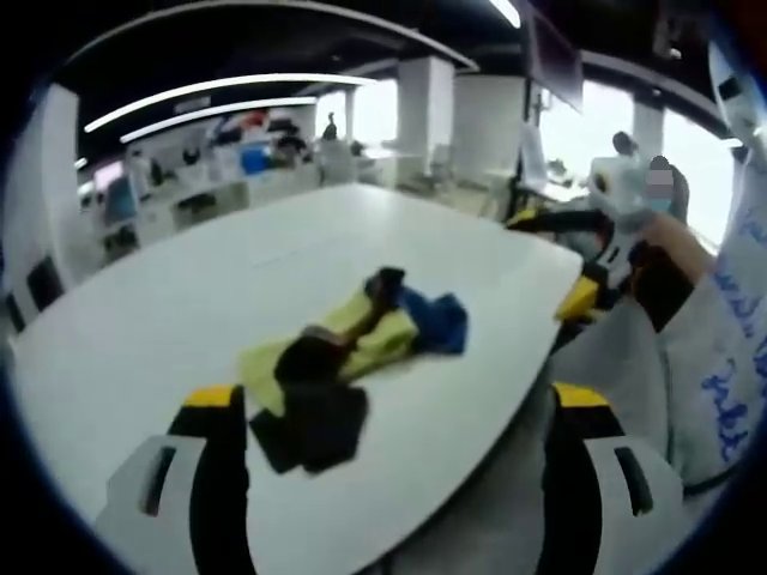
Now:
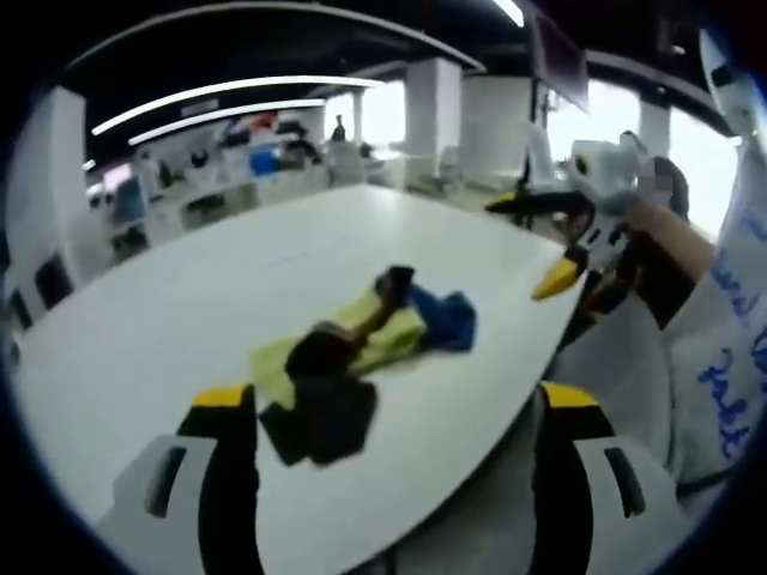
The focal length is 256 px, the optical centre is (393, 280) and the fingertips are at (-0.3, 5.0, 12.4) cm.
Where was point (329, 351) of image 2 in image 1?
[318, 357]
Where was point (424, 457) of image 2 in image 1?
[418, 463]
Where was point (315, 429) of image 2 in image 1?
[306, 436]
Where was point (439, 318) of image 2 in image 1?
[430, 320]
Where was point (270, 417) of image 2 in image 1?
[260, 424]
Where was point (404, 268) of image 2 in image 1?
[395, 270]
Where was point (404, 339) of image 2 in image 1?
[395, 342]
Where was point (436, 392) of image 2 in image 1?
[429, 396]
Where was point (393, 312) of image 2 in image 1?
[384, 314]
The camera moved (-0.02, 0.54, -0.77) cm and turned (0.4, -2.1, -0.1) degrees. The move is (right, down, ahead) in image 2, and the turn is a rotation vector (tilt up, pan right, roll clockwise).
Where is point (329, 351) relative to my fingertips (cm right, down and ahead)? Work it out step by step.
Match in image 1: (318, 357)
Lens distortion: small
Without the rotation = (318, 357) rotated by (-0.4, 2.1, 0.1) degrees = (328, 358)
Shift in y = 358 - 351 = 7 px, too small to triangulate
Depth ≈ 28.7 cm
Right of the camera ≈ -7.5 cm
Down from the camera ≈ 8.3 cm
Offset = (right, down, depth) - fingertips = (-7.5, 8.3, 28.7) - (-0.3, 5.0, 12.4) = (-7.2, 3.3, 16.3) cm
Between the fingers? no
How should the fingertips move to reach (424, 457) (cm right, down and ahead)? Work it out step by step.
Match in image 1: (418, 463)
Lens distortion: too large to triangulate
Depth ≈ 21.9 cm
Right of the camera ≈ 3.3 cm
Down from the camera ≈ 18.4 cm
Offset = (right, down, depth) - fingertips = (3.3, 18.4, 21.9) - (-0.3, 5.0, 12.4) = (3.6, 13.4, 9.5) cm
Between the fingers? no
